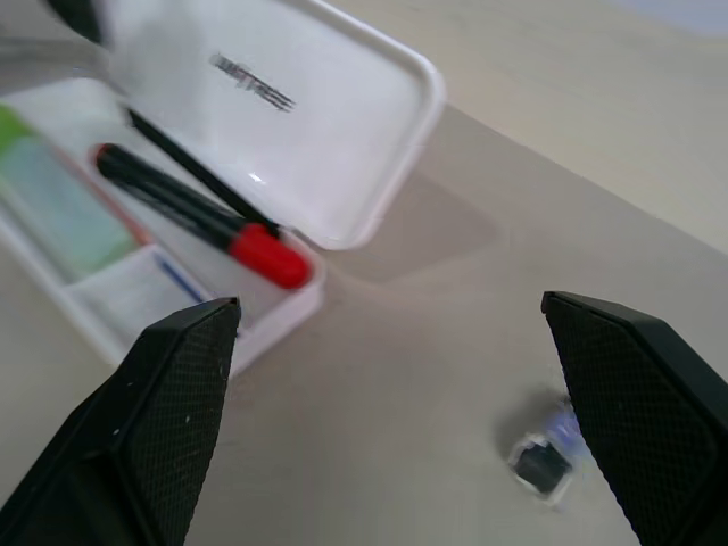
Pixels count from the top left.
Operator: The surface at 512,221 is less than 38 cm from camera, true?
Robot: yes
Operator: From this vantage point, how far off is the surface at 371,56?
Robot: around 17.4 cm
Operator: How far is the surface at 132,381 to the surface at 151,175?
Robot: around 16.2 cm
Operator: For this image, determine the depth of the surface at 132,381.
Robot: around 6.4 cm
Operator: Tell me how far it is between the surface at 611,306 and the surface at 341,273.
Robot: around 13.7 cm
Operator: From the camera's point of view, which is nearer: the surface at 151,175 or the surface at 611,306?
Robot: the surface at 611,306
